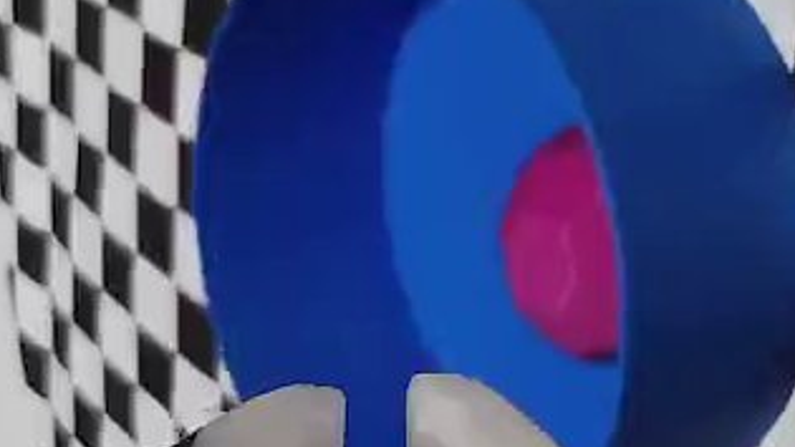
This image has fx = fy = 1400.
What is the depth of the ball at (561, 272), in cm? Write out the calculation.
Real span ≈ 3.3 cm
Opposite edges: (545, 141), (571, 354)
Span in the image = sqrt((571 - 545)^2 + (354 - 141)^2) = 215 px
Depth = focal length * real span / span in the image = 1400 * 3.3 / 215 = 21.5 cm
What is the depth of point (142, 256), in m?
0.355
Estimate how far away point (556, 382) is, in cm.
22.8
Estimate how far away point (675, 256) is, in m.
0.157
